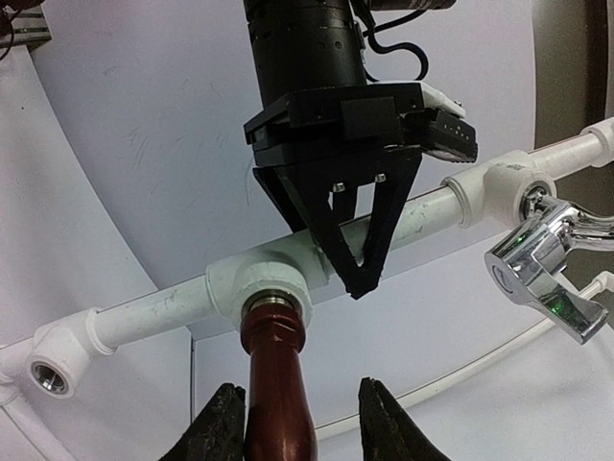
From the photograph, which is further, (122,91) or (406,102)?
(122,91)

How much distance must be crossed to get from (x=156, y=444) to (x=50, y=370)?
1.205 feet

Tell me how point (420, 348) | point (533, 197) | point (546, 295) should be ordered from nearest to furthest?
point (546, 295) → point (533, 197) → point (420, 348)

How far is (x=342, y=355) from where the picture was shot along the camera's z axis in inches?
26.37

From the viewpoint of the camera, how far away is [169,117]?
0.51 m

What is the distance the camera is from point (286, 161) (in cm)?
13.1

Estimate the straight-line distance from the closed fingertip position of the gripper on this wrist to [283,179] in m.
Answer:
0.09

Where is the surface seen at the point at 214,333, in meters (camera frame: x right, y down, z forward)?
(-0.214, 0.257, 0.783)

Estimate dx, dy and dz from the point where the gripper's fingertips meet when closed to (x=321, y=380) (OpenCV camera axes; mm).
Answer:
(42, 254, 533)

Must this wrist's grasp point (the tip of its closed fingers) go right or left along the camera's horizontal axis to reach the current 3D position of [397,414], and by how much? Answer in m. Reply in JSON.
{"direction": "right", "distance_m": 0.022}

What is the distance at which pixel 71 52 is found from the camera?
0.40 m

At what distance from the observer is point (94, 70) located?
431mm

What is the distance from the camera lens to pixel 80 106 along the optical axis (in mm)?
453

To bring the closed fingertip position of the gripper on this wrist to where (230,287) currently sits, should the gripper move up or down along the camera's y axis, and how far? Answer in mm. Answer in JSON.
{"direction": "up", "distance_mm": 22}

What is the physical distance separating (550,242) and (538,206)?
3.0 cm

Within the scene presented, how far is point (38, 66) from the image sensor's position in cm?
39.2

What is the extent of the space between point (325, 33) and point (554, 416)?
67.9cm

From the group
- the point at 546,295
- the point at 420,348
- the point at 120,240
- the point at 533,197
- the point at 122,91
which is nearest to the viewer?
the point at 546,295

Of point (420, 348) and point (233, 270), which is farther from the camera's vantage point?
point (420, 348)

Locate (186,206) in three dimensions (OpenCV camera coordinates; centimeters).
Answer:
(-21.4, -4.5, 59.8)

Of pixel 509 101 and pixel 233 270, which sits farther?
pixel 509 101

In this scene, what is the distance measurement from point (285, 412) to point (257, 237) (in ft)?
1.93

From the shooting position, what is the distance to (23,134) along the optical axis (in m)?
0.34

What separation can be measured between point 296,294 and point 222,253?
0.55 metres

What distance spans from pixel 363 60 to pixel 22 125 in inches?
18.60

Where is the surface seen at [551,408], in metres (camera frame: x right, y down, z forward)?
(0.463, 0.327, 0.425)

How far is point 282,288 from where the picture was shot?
144mm
